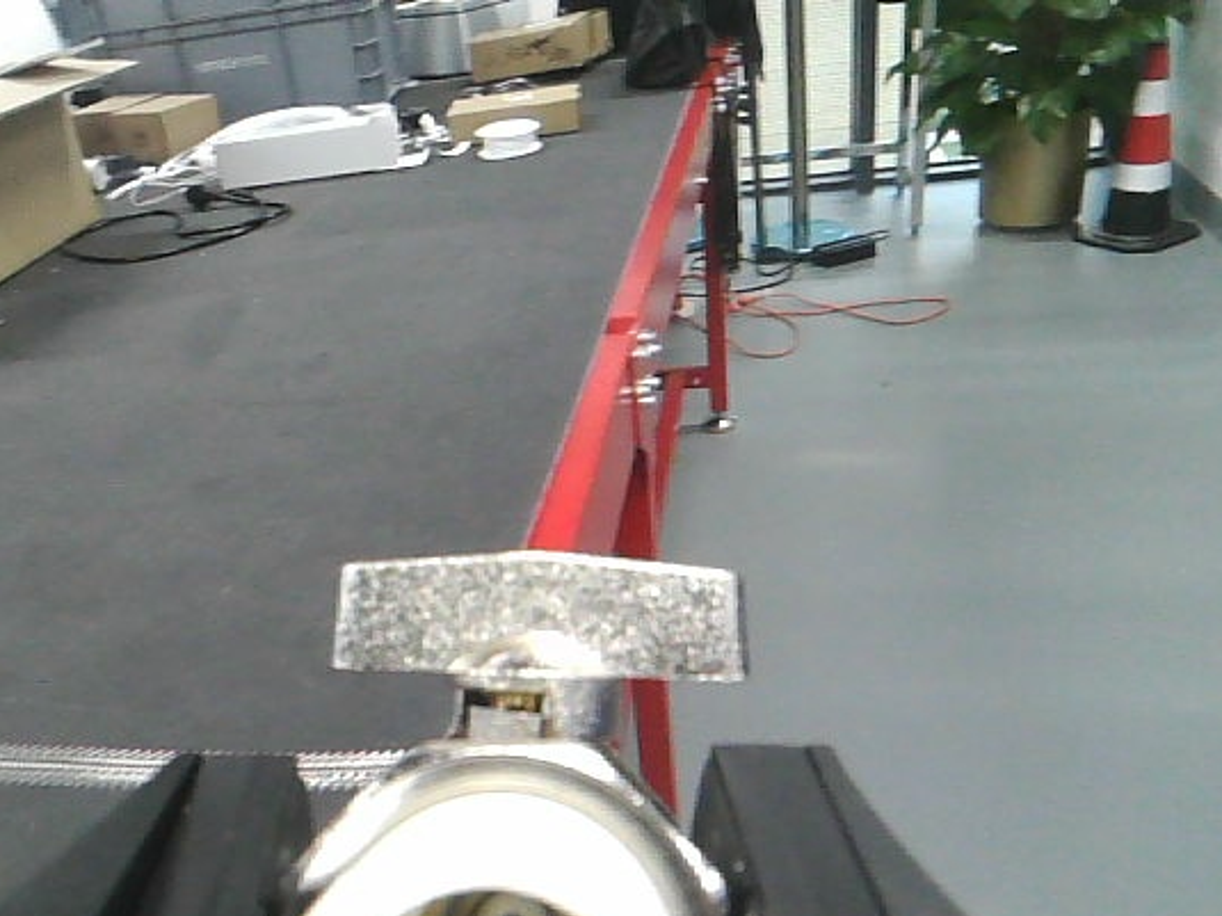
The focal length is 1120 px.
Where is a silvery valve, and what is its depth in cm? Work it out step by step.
Pixel: (537, 633)
Opposite edges: (334, 645), (743, 645)
Size in the image = 743 - 334 = 409 px
Actual size ≈ 7.1 cm
Depth = focal length × actual size / size in the image = 1120 × 7.1 / 409 = 19.4 cm
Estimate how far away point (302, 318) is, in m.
1.281
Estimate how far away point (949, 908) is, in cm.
9.4
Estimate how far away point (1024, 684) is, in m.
1.688
